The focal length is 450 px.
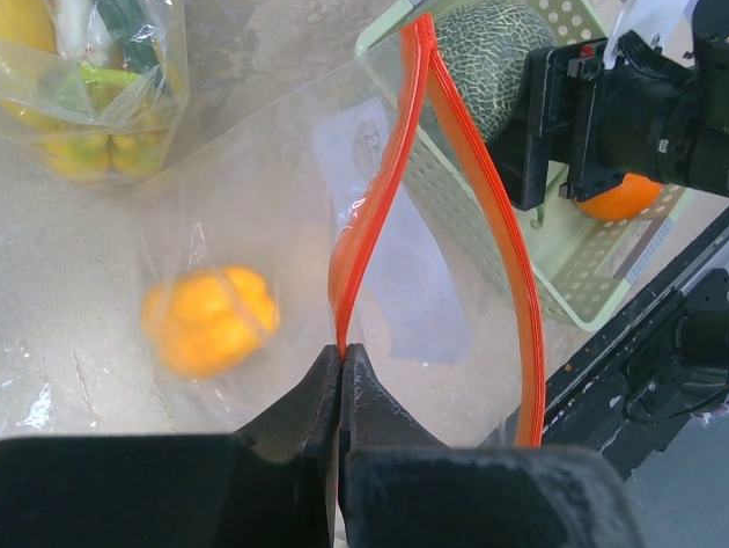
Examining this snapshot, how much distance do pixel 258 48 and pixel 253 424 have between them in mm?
362

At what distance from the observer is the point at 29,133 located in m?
0.216

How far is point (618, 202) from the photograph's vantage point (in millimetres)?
416

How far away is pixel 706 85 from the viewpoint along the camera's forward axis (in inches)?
7.61

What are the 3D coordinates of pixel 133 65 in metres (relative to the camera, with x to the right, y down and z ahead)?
(-0.112, -0.101, 0.218)

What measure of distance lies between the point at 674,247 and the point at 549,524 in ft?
2.003

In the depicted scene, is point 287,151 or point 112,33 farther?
point 287,151

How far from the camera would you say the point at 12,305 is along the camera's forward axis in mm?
304

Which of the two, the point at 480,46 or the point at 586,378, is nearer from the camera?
the point at 480,46

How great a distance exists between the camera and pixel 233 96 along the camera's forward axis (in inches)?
14.17

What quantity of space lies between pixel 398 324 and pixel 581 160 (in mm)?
197

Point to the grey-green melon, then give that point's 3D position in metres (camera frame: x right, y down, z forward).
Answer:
[491, 53], at (0.084, -0.145, 0.295)

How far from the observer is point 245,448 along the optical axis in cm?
3.8

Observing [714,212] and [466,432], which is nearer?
[466,432]

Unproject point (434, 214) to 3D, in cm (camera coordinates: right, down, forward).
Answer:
(6.4, -5.4, 41.1)

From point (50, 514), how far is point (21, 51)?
21.9 centimetres

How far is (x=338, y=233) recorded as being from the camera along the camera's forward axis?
1.259ft

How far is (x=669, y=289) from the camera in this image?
20.36 inches

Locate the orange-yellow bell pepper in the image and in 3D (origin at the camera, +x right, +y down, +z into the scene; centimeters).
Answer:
(210,318), at (-9.5, 2.7, 27.7)
